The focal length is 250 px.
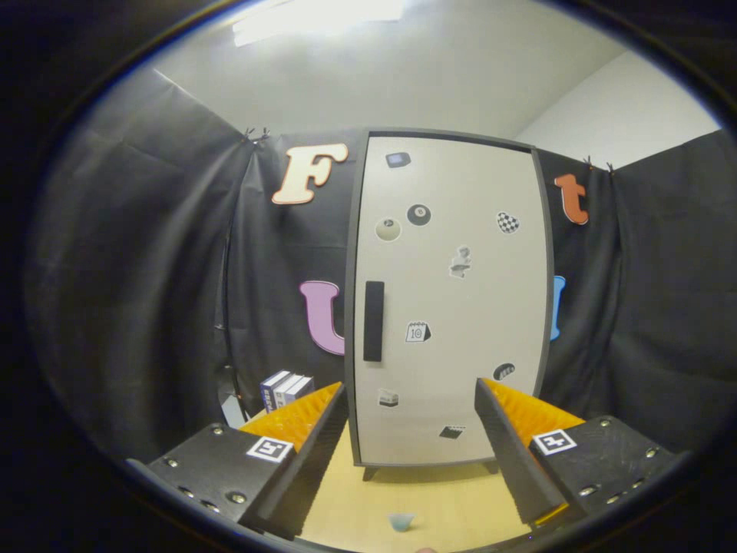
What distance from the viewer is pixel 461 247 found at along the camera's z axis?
40.2 centimetres

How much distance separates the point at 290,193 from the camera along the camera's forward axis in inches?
37.09

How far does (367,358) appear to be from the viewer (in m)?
0.401

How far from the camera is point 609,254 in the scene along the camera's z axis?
687 mm

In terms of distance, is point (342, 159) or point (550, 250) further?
point (342, 159)

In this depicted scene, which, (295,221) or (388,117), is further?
(388,117)

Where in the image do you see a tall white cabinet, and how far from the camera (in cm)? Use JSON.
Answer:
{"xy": [452, 299], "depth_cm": 39.9}

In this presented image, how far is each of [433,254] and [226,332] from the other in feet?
3.054

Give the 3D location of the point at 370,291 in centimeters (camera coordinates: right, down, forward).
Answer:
(0.3, 2.7, 40.4)

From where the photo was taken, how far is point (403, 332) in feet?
1.329

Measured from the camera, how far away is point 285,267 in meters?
0.925

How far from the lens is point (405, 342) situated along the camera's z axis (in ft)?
1.325

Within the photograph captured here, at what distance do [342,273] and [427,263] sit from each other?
0.528 metres

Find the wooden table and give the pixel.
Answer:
(421, 498)

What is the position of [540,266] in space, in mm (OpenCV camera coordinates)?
(313, -24, 383)

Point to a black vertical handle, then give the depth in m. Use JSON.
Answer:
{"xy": [374, 320], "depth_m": 0.401}

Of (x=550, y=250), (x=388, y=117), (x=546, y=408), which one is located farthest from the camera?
(x=388, y=117)

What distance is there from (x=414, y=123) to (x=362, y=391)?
80.27 inches

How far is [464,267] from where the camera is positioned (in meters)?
0.399

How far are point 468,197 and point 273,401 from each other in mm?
784
